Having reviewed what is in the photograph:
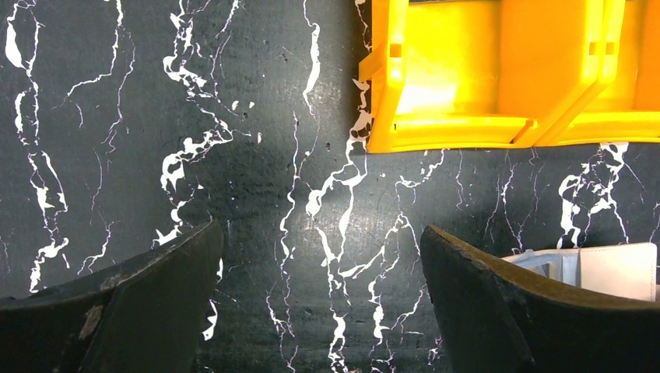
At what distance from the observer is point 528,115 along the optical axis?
8.84 inches

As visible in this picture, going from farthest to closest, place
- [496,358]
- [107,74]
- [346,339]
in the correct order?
[346,339]
[107,74]
[496,358]

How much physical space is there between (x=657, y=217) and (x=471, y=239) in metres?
0.177

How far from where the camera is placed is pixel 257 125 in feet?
0.805

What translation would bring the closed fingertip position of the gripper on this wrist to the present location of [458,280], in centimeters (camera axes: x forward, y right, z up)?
(-4.1, 4.6, -1.2)

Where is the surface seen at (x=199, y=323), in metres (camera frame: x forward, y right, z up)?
(0.125, -0.046, -0.050)

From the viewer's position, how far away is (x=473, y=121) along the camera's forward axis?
215 mm

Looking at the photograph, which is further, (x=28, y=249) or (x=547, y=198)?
(x=547, y=198)

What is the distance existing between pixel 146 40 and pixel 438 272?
0.770 ft

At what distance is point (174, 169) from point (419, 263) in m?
0.205

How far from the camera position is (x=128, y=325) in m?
0.079

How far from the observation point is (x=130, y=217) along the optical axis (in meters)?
0.246

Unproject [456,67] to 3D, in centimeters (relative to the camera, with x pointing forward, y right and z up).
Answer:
(25.1, 9.9, 9.2)

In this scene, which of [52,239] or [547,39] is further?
[52,239]

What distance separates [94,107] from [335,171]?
6.91 inches

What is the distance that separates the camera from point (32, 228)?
0.239 metres

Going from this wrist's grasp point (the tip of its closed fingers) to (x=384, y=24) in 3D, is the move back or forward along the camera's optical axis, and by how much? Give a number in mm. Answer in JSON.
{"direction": "forward", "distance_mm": 30}

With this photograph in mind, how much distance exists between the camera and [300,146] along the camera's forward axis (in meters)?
0.251

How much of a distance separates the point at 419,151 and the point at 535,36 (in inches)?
4.13

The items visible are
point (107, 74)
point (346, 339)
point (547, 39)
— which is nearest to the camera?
point (547, 39)

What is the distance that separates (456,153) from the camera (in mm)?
266

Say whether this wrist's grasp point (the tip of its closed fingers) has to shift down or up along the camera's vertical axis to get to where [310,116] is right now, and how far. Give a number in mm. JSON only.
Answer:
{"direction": "up", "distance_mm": 72}

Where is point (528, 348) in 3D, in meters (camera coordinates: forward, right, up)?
(0.071, 0.044, -0.034)

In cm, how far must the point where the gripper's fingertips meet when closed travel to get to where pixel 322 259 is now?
12.4

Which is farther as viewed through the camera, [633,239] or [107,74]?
[633,239]

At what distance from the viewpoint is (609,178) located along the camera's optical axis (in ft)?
0.937

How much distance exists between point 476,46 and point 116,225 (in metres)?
0.299
